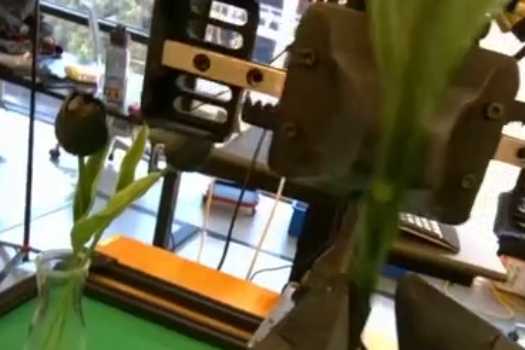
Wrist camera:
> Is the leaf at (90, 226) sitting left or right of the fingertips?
left
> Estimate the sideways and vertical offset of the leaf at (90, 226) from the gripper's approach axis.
left 21.1 cm and down 8.4 cm
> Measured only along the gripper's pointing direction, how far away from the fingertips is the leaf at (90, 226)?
about 25.8 cm
